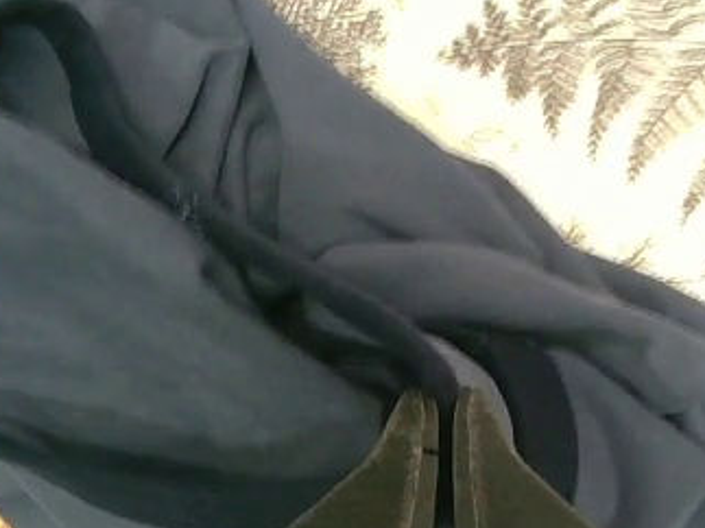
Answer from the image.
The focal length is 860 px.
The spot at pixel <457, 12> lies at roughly 24.3 cm from the camera.
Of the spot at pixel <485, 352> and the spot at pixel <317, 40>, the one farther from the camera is the spot at pixel <317, 40>.
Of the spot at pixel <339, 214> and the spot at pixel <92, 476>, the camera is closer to the spot at pixel <92, 476>.
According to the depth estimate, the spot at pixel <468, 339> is 21.2 cm from the camera.
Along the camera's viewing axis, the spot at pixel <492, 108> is 24.1 cm out.
